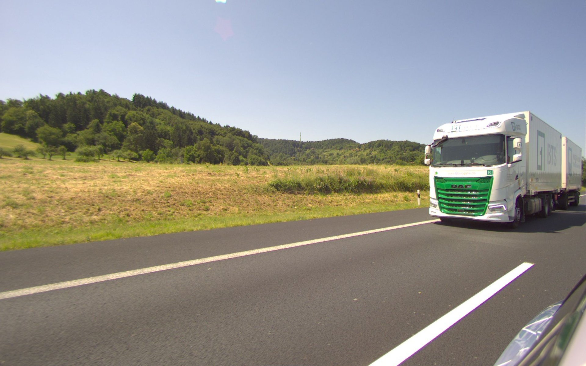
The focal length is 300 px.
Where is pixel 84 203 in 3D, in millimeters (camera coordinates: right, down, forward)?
(-7466, 854, 11059)

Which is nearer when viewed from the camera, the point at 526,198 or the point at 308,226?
the point at 308,226

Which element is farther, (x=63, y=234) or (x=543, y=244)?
(x=63, y=234)

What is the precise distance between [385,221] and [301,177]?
29.0ft

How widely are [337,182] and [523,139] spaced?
1183cm

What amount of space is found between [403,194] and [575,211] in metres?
10.4

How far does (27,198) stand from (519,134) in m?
16.8

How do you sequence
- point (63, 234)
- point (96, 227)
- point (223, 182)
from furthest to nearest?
point (223, 182) > point (96, 227) > point (63, 234)

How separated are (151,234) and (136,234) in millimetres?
377

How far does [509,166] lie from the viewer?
939 cm

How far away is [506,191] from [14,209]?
1552 cm

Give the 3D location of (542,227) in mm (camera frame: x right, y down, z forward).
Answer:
(8354, 1535, 9971)

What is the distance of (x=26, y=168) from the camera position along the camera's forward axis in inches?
575

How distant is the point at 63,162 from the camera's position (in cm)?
1939

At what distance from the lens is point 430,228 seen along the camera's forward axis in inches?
379

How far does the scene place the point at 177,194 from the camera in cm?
1360

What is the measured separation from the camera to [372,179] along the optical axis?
2271 centimetres

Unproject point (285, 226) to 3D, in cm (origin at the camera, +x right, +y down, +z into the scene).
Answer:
(-11, 145, 965)

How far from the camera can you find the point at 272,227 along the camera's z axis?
957cm

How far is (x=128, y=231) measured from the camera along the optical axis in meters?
8.48

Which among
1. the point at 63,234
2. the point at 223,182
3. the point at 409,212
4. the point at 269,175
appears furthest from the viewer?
the point at 269,175

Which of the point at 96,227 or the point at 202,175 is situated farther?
the point at 202,175

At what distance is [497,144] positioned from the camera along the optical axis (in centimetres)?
1158
